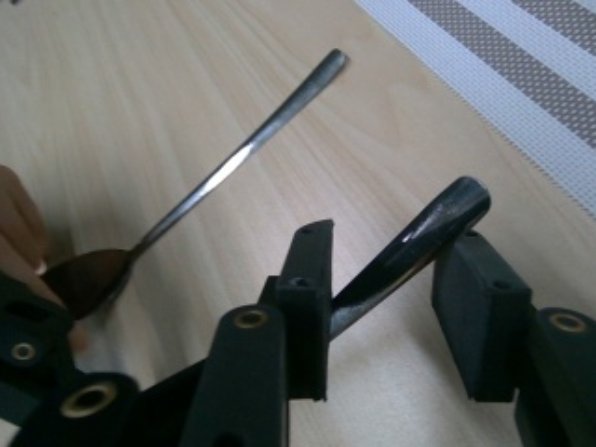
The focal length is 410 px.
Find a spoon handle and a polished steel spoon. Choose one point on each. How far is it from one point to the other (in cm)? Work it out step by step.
Spoon handle: at (323, 73), depth ≈ 17.3 cm
Polished steel spoon: at (88, 280), depth ≈ 18.8 cm
Offset across the image ≈ 14.3 cm
Depth offset = 18.8 − 17.3 = 1.5 cm
Straight-line distance = √(offset across the image² + depth offset²) = √(14.3² + 1.5²) = 14.4 cm
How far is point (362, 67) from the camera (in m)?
0.168
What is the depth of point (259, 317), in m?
0.070
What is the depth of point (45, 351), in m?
0.113
